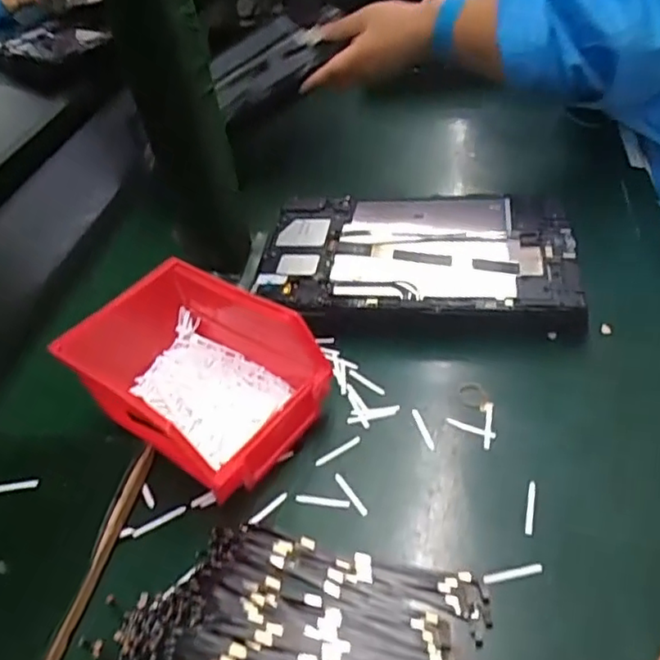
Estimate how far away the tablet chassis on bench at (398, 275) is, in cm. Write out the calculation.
Opposite edges: (252, 280), (582, 284)
True size ≈ 26.5 cm
Apparent size = √((582 - 252)² + (284 - 280)²) = 330 px
Focal length ≈ 610 px
Distance = focal length × true size / apparent size = 610 × 26.5 / 330 = 49.0 cm
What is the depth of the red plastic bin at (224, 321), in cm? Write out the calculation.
Opposite edges: (124, 291), (286, 452)
True size ≈ 14.7 cm
Apparent size = √((286 - 124)² + (452 - 291)²) = 228 px
Distance = focal length × true size / apparent size = 610 × 14.7 / 228 = 39.3 cm
